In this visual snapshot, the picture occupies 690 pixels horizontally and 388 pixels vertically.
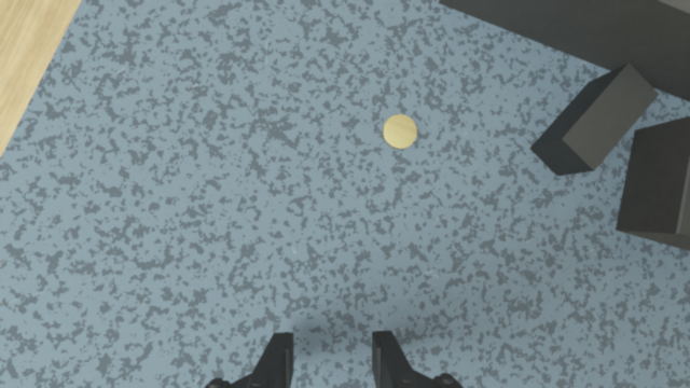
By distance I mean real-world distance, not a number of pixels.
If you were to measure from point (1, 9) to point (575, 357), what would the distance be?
1430 millimetres

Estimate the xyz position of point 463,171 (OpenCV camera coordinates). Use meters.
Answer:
(0.070, -0.013, 0.177)

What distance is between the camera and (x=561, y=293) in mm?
178

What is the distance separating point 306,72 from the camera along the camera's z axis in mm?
172

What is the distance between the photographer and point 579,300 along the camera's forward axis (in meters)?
0.18

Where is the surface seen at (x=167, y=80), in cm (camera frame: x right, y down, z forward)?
(-9.8, -6.3, 16.5)

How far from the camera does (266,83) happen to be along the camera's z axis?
0.556 feet

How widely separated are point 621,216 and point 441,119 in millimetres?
125

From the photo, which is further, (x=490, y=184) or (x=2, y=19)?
(x=2, y=19)

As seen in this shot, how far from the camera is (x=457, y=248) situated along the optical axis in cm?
17.4

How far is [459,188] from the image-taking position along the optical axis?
17.6 cm

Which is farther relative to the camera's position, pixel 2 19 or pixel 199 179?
pixel 2 19

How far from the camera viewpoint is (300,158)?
0.17 m

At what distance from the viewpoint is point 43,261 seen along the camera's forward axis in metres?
0.15

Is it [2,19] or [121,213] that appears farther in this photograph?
[2,19]

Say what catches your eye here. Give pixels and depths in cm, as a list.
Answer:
- coin (399,132): 17.3 cm
- block (594,122): 16.0 cm

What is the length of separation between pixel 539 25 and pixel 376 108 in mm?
105

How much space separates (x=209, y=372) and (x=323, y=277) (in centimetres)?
7.7
